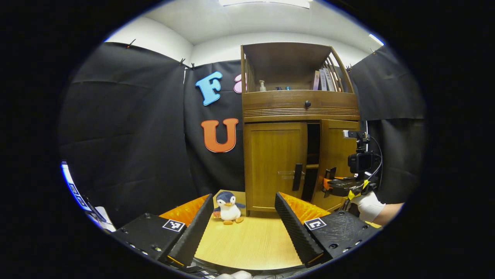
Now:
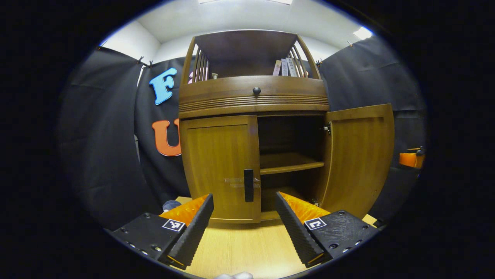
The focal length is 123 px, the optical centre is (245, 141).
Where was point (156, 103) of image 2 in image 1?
[204, 104]
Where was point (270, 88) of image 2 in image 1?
[316, 101]
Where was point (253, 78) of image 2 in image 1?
[303, 91]
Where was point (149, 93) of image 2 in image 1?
[195, 94]
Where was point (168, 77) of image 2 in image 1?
[214, 80]
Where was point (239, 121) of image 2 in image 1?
[294, 126]
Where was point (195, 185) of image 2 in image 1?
[252, 176]
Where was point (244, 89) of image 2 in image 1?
[297, 101]
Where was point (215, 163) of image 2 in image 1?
[272, 159]
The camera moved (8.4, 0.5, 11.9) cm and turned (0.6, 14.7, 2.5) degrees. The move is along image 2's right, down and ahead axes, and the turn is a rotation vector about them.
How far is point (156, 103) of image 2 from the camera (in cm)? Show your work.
Same point in image 1: (204, 104)
Lens distortion: too large to triangulate
Estimated depth: about 72.3 cm
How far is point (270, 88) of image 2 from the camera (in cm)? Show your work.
Same point in image 1: (316, 101)
Lens distortion: too large to triangulate
Estimated depth: about 36.0 cm
